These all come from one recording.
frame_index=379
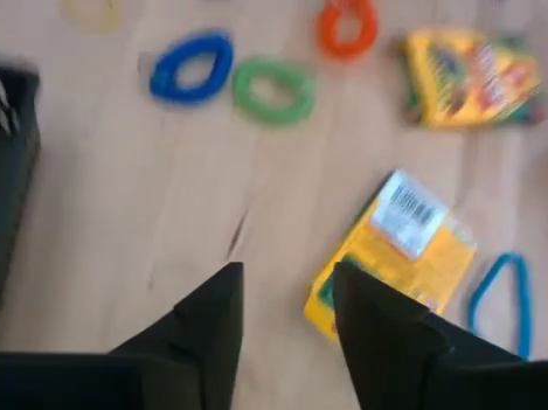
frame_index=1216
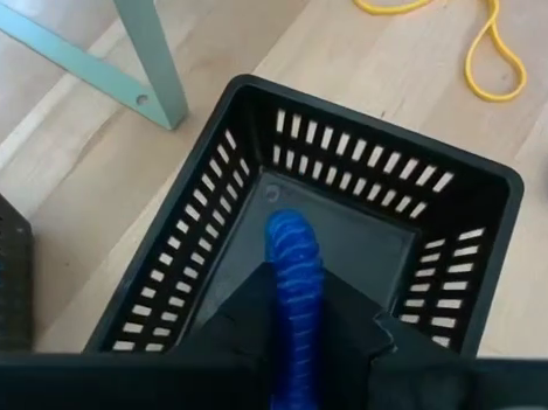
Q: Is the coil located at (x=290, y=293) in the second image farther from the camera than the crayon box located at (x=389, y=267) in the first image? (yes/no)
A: no
